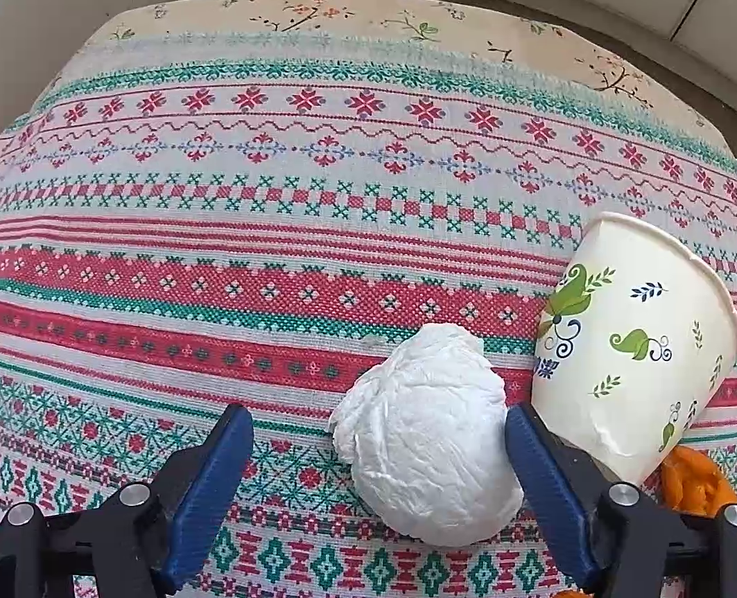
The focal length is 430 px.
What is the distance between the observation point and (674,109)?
20.9 centimetres

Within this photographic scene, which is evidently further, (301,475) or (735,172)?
(735,172)

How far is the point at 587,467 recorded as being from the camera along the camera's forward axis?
0.258ft

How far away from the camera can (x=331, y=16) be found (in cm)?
21.6

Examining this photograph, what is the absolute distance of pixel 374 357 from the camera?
0.148 m

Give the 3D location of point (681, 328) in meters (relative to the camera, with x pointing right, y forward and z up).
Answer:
(0.104, 0.114, -0.010)

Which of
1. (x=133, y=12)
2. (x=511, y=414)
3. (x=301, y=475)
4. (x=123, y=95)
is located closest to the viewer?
(x=511, y=414)

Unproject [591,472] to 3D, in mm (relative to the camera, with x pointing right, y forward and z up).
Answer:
(47, 77, -37)

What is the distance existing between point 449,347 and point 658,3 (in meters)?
0.794

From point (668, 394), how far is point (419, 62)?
0.631ft

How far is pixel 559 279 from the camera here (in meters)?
0.162

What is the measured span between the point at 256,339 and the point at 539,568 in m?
0.133

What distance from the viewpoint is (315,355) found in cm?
14.7

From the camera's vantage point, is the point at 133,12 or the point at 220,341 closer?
the point at 220,341

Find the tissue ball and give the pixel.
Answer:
(426,439)

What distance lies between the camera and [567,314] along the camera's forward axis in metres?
0.134

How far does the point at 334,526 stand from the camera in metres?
0.128

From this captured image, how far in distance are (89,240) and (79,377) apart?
6.2cm
